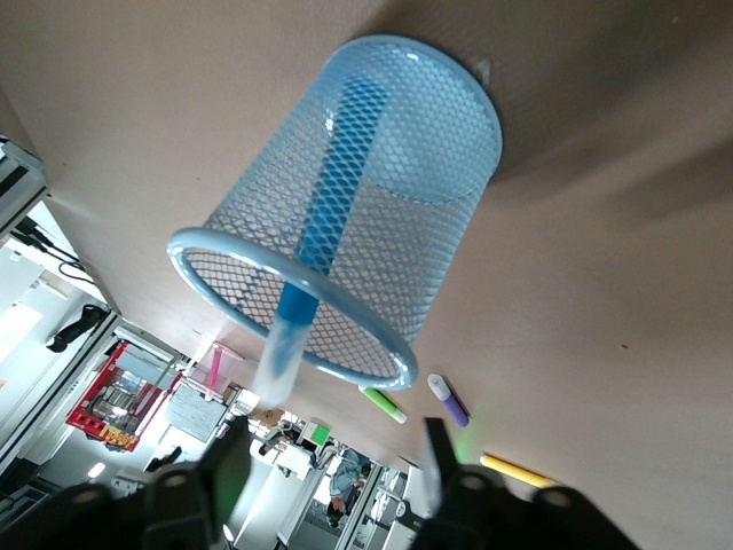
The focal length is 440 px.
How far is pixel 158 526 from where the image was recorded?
3.65 inches

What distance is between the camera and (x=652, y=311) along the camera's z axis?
210mm

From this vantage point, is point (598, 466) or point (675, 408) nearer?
point (675, 408)

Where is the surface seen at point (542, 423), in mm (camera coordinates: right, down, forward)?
(167, 142, 427)

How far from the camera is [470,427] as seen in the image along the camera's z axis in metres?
0.58

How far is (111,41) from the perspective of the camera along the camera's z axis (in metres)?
0.23

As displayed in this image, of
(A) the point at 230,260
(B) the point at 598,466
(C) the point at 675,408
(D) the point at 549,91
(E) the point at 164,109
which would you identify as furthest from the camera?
(B) the point at 598,466

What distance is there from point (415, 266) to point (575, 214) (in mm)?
87

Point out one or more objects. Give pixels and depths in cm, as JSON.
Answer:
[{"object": "blue marker", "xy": [326, 234], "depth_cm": 12.5}, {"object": "blue cup", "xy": [401, 172], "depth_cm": 13.6}]

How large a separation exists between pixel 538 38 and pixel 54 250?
1046 millimetres

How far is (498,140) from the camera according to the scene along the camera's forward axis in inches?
6.31

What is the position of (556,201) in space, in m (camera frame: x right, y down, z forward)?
(0.076, -0.031, 0.179)

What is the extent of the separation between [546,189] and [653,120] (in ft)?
0.16

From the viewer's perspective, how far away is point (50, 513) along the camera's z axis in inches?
3.93

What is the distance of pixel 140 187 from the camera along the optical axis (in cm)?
39.0

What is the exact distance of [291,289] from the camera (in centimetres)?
14.1

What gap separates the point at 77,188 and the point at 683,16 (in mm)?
552
